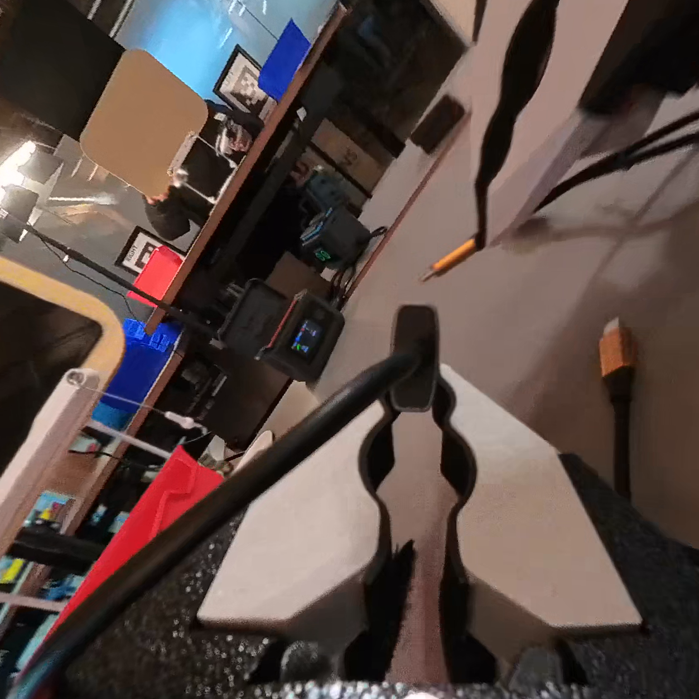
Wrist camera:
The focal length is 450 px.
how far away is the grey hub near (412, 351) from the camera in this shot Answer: 9.4 centimetres
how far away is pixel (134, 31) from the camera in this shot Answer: 344.2 centimetres
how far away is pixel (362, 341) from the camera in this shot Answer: 39.7 centimetres
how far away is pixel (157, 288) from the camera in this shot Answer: 191.0 centimetres
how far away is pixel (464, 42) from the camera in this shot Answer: 373.9 centimetres
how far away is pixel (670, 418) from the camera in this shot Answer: 13.1 centimetres
